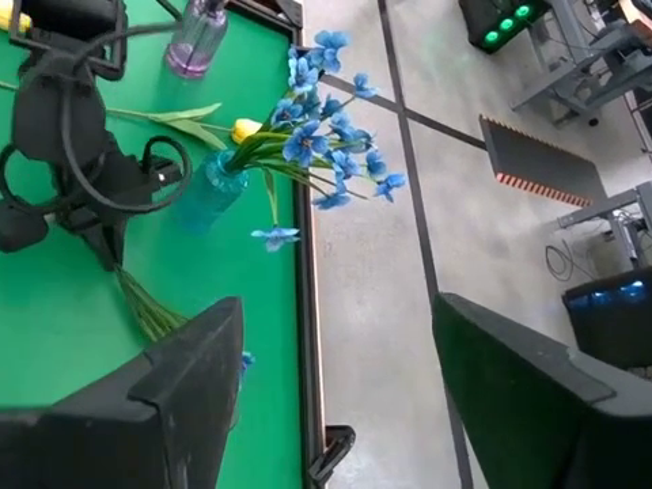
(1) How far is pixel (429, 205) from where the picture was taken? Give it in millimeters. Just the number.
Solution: 2277
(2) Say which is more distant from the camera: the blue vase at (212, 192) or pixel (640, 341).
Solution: pixel (640, 341)
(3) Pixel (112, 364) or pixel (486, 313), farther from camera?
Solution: pixel (112, 364)
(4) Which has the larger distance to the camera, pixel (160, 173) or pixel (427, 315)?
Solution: pixel (427, 315)
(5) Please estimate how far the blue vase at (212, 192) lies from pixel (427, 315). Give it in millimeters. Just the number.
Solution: 1658
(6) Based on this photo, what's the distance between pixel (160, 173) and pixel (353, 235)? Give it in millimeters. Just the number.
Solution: 1526
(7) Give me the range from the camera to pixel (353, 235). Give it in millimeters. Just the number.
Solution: 1908
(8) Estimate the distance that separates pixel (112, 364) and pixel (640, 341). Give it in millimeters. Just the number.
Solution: 2659
